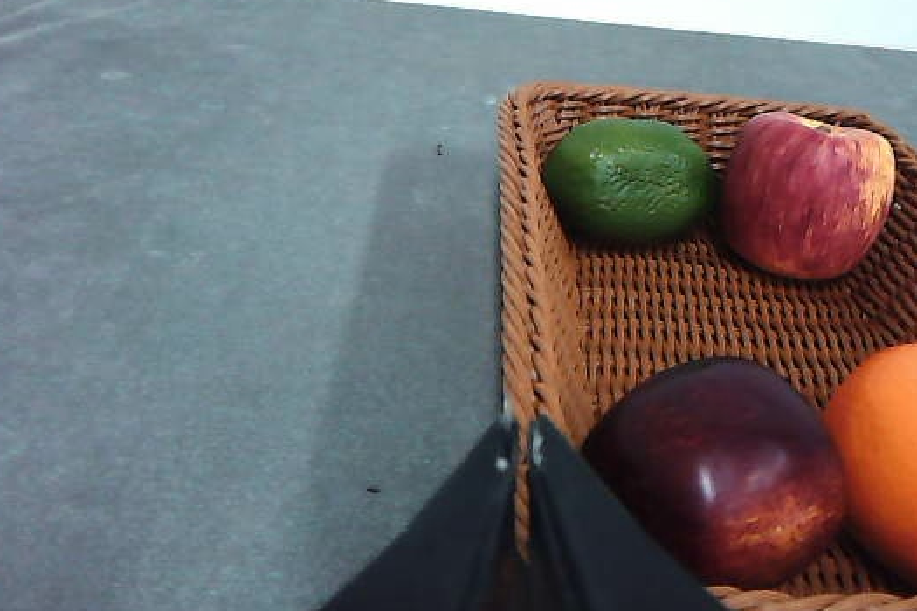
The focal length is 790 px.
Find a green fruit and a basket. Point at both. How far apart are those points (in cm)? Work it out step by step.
Green fruit: at (631, 178), depth ≈ 34.4 cm
Basket: at (519, 238), depth ≈ 27.1 cm
Gap across the image ≈ 5.5 cm
Depth gap = 34.4 - 27.1 = 7.3 cm
Total distance = √(gap across the image² + depth gap²) = √(5.5² + 7.3²) = 9.1 cm
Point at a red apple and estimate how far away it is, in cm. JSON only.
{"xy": [806, 192], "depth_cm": 32.8}
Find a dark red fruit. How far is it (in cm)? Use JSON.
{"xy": [717, 465], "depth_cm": 19.1}
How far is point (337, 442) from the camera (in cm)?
27.1
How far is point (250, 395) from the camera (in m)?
0.28
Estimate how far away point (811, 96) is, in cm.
61.1
